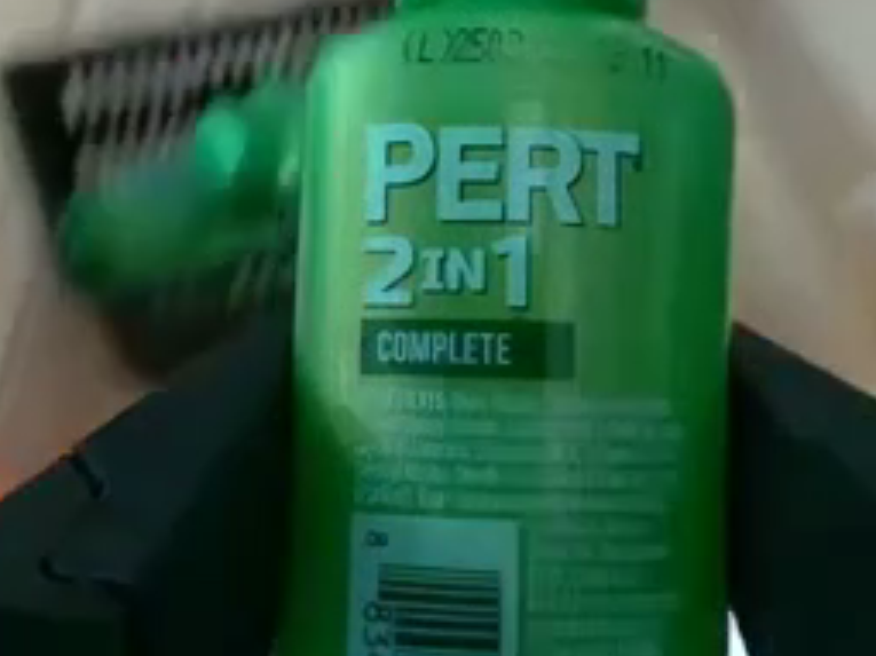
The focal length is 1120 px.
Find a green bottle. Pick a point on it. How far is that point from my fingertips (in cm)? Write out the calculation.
Where the fingertips would meet: at (498, 389), depth: about 11.0 cm
Green bottle: at (499, 654), depth: about 8.0 cm
Ahead = object depth - fingertip depth = 8.0 - 11.0 = -3.0 cm
Right of the fingertips: about -0.3 cm
Down from the fingertips: about 1.4 cm
Total distance = sqrt(ahead^2 + right^2 + down^2) = sqrt((-3.0)^2 + (-0.3)^2 + 1.4^2) = 3.3 cm
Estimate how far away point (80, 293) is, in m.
0.275
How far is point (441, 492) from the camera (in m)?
0.083
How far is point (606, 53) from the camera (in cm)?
8.8
